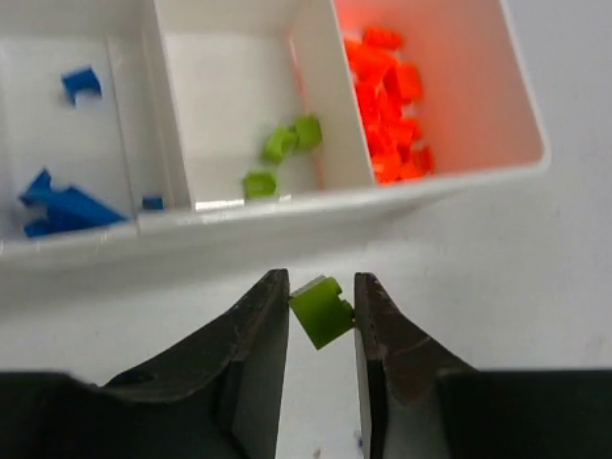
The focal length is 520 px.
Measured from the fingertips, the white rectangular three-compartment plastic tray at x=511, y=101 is 6.9 in away.
